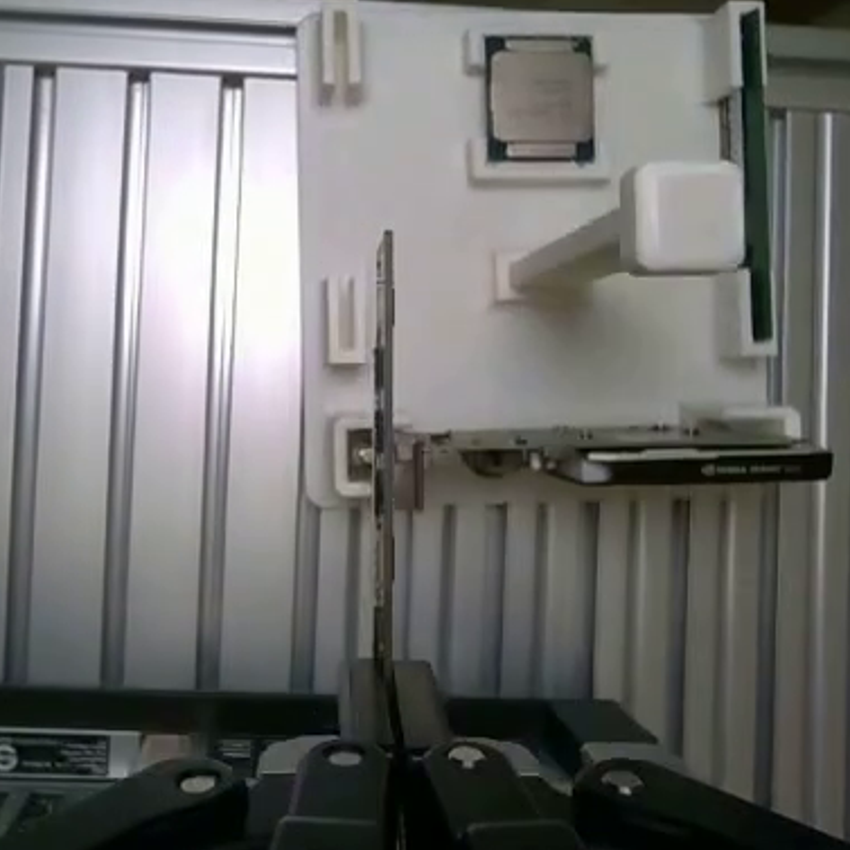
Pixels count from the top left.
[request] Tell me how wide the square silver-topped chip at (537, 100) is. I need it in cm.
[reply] Around 4.4 cm
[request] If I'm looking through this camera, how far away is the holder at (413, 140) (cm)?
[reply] Around 37.0 cm
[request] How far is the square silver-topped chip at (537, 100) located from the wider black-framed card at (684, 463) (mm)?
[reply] Around 157 mm
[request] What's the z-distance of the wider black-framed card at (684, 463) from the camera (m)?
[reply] Around 0.298 m
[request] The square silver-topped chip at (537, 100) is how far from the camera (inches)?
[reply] Around 14.2 in
